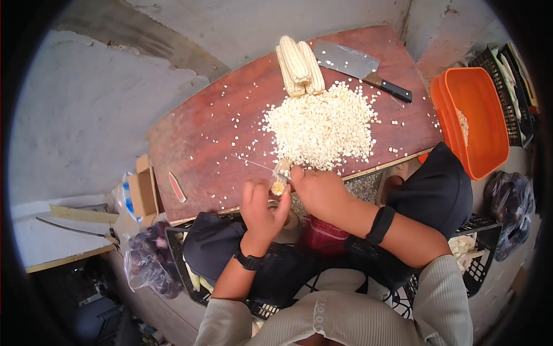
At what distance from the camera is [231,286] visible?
303 mm

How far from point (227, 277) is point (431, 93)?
0.688 metres

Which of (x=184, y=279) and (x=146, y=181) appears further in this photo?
(x=146, y=181)

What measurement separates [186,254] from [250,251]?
177 mm

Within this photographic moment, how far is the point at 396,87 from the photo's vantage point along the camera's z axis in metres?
0.328

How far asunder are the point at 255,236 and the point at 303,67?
1.148 feet

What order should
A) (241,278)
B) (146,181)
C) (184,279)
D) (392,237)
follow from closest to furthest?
(392,237) < (241,278) < (184,279) < (146,181)

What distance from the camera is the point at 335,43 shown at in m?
0.370

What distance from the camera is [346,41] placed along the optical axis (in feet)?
1.189

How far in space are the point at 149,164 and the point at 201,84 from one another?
56.3 centimetres

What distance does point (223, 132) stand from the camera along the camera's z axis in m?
0.481

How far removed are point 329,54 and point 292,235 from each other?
727mm

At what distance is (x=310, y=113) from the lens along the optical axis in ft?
1.268

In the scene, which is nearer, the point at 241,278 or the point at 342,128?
the point at 241,278

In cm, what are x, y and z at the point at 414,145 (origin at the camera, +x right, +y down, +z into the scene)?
(35.6, -7.5, 34.9)

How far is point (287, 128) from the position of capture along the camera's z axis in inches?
16.47

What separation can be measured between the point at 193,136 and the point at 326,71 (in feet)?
1.452

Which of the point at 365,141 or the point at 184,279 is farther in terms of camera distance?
the point at 184,279

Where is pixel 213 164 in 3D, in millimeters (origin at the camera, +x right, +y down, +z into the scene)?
(-189, -28, 504)

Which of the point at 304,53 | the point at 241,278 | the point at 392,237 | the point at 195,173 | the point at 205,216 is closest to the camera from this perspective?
the point at 392,237

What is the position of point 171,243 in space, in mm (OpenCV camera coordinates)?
(-492, 327, 675)

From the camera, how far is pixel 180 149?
53.1 cm

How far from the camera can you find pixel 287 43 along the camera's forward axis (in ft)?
1.098
